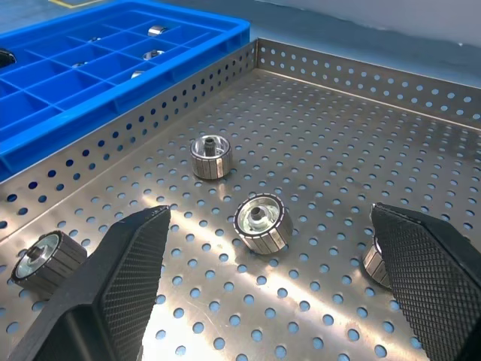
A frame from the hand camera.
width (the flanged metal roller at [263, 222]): 3.7 centimetres
